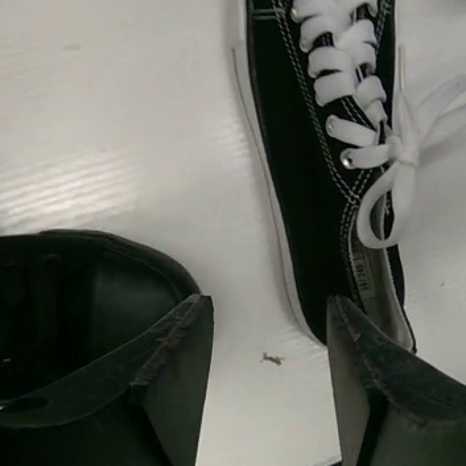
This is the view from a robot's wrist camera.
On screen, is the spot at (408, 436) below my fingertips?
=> Yes.
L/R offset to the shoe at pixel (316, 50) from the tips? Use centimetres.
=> 1.9 cm right.
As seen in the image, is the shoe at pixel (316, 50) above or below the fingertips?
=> Above.
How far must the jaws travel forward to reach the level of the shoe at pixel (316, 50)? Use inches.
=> 5.5 in.
